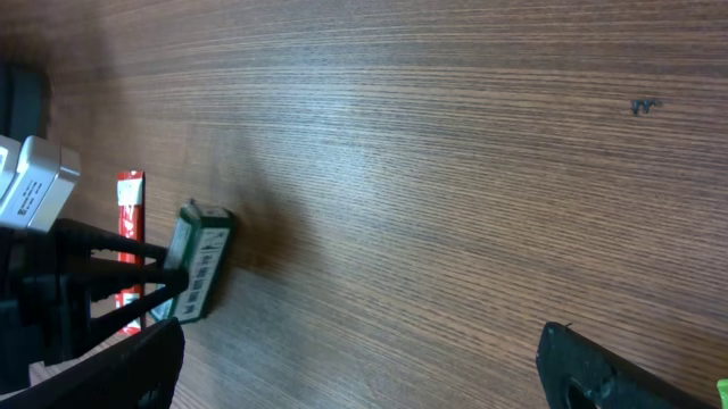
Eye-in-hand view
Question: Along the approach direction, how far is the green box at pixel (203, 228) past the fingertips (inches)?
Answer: About 6.3 in

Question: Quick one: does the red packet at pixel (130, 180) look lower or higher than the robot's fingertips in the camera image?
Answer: Higher

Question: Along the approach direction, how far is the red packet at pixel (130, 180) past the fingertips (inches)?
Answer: About 10.0 in

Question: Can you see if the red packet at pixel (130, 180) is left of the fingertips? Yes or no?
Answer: Yes

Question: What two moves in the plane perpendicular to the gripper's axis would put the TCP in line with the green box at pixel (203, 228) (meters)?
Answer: Left 0.114 m and down 0.055 m

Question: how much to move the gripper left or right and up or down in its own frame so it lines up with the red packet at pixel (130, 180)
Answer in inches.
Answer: Left 8.8 in and down 2.1 in

